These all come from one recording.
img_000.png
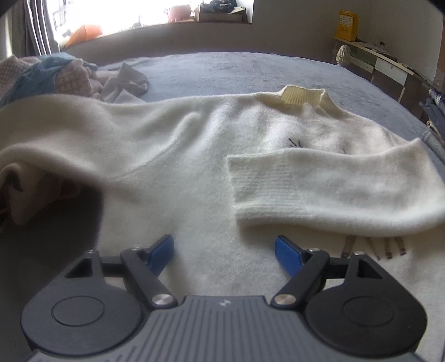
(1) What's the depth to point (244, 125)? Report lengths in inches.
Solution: 10.8 inches, roughly.
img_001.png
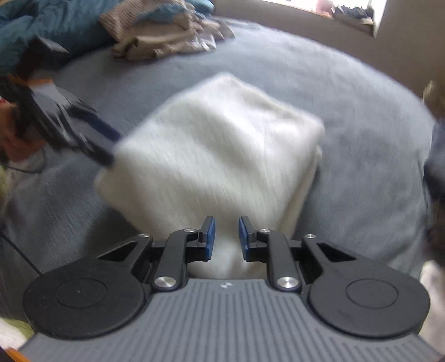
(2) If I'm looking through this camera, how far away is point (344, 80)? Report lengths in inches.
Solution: Looks like 21.2 inches.
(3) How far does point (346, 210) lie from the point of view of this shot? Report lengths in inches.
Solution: It's 10.0 inches away.
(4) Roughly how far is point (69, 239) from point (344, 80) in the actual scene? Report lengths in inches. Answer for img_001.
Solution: About 30.4 inches apart.
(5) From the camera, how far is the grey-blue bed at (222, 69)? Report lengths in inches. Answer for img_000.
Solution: About 20.1 inches.
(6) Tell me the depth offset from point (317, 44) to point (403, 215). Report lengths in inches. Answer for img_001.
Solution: That's about -21.8 inches.
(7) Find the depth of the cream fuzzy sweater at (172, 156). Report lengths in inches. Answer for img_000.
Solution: That's 8.6 inches.
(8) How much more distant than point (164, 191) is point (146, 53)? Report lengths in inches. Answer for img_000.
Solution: Depth difference is 38.1 inches.
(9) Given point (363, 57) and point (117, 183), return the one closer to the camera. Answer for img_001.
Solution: The nearer one is point (117, 183).
